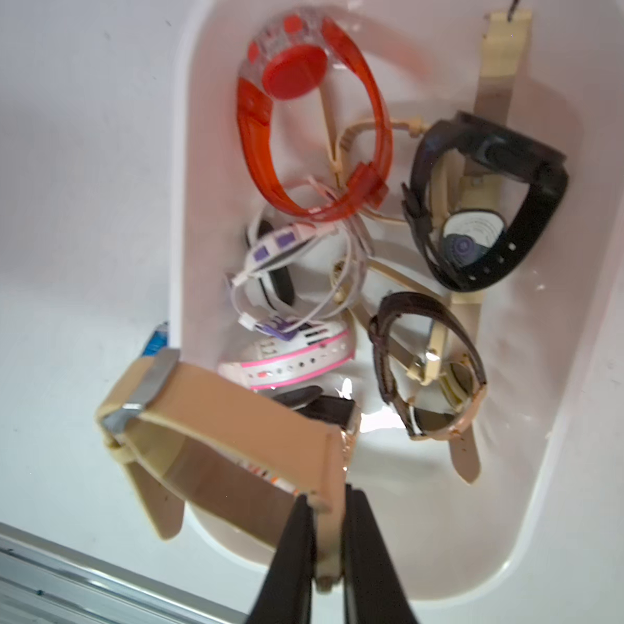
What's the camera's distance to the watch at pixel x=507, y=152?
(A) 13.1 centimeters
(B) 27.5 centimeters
A
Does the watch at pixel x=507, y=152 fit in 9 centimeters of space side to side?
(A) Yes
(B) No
A
